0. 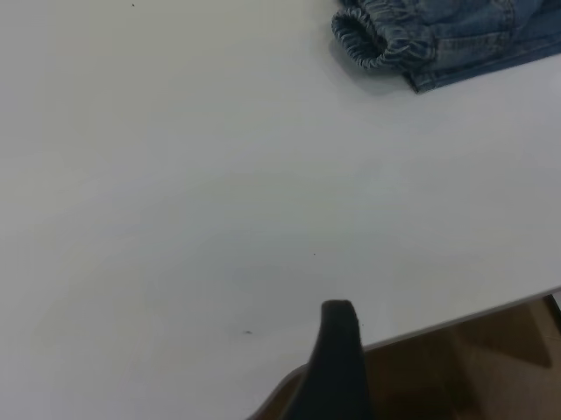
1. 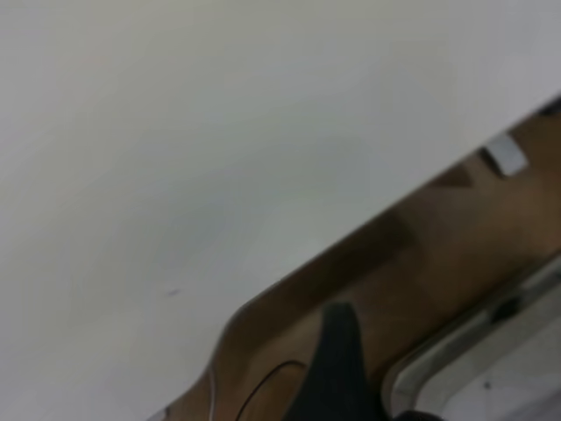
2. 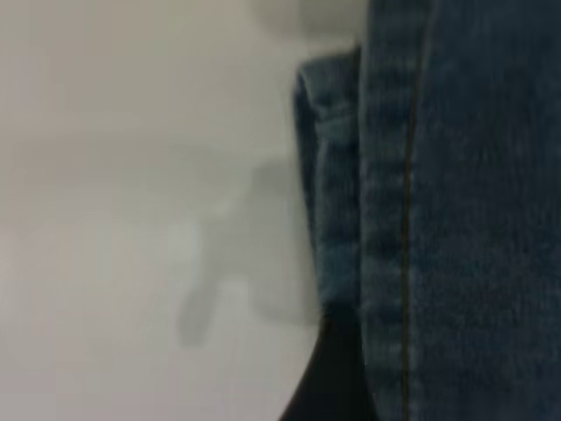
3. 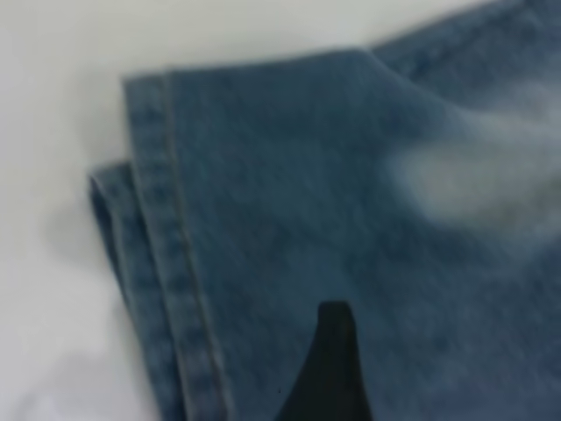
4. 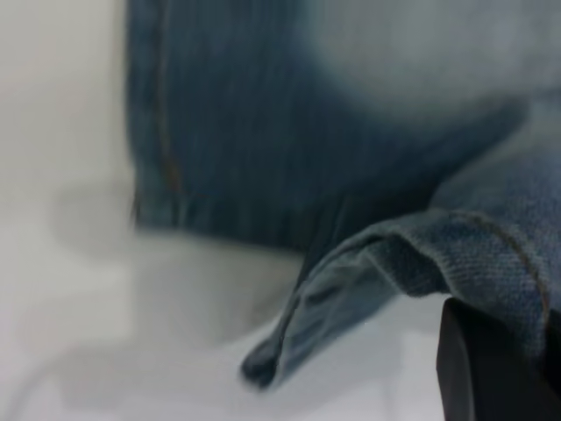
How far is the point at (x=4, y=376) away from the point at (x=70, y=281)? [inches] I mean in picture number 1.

~2.6 in

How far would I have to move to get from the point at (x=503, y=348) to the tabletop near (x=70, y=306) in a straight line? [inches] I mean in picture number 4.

~6.6 in

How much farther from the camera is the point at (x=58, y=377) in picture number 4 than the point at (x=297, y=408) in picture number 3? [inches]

4.9 in

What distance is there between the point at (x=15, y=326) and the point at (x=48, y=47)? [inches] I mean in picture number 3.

~4.7 in

